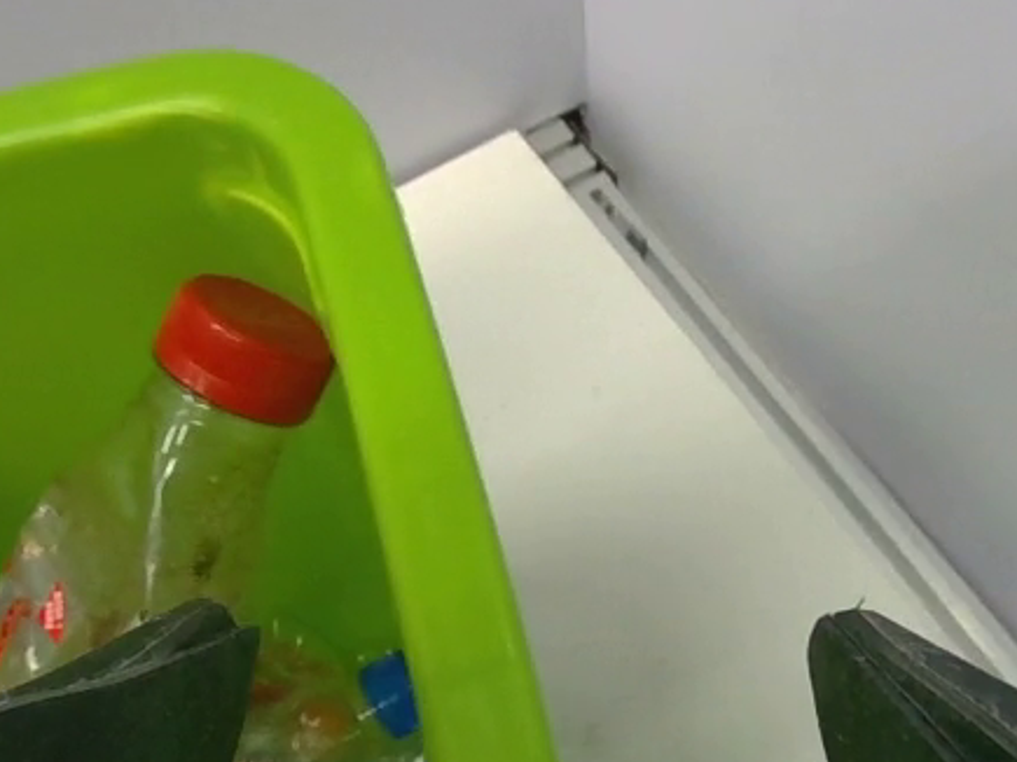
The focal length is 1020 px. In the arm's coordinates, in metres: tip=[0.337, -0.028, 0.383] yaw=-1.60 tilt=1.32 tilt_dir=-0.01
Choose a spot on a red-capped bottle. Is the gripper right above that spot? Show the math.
Red-capped bottle: pixel (146, 499)
Going straight down, the gripper lands at: (532, 639)
Gap right in the picture: about -0.098 m
Gap up in the picture: about 0.055 m
Picture right, in the arm's axes = (cos(yaw), sin(yaw)) = (cos(-1.60), sin(-1.60)) = (-0.029, -1.000)
Picture up, in the arm's axes = (-sin(yaw), cos(yaw)) = (1.000, -0.029)
Move = gap right * picture right + gap up * picture up = -0.098 * (-0.029, -1.000) + 0.055 * (1.000, -0.029) = (0.058, 0.096) m
Target = tip + move = (0.337, -0.028) + (0.058, 0.096) = (0.395, 0.068) m
Distance to move = sqrt(0.058^2 + 0.096^2) = 0.112 m
Lined up (within 0.02 m)? 0.112 >= 0.02, so no
